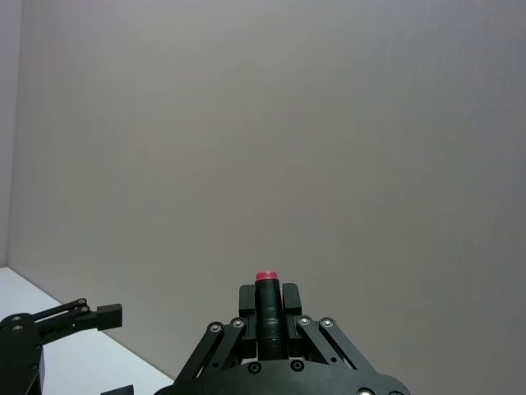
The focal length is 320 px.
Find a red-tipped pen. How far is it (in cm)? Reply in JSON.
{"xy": [264, 312], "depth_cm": 14.3}
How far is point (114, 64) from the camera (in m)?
0.51
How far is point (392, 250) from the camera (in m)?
0.30
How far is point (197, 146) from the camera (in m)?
0.43
